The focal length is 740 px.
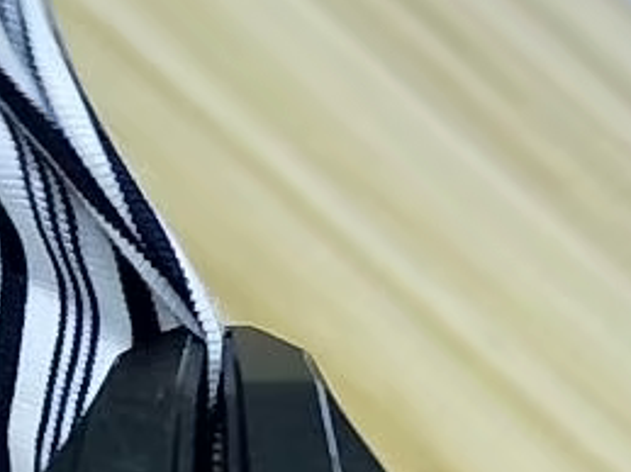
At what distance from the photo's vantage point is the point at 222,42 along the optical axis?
0.39 meters

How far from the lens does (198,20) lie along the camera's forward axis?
39.3cm

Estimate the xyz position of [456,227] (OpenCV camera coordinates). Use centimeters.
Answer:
(7.6, -0.4, 42.0)

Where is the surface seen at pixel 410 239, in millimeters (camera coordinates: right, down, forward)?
(48, 3, 390)

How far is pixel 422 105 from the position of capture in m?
0.48

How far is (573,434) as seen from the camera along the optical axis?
0.37m

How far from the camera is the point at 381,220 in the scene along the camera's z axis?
0.39m

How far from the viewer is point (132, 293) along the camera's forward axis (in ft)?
0.30

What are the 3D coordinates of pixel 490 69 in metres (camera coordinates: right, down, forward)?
(0.124, -0.118, 0.565)

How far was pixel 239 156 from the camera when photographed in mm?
351

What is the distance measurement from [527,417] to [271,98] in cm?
20.3

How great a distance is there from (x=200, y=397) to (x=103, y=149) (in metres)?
0.04

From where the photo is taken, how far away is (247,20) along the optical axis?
0.42 metres

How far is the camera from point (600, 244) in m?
0.51
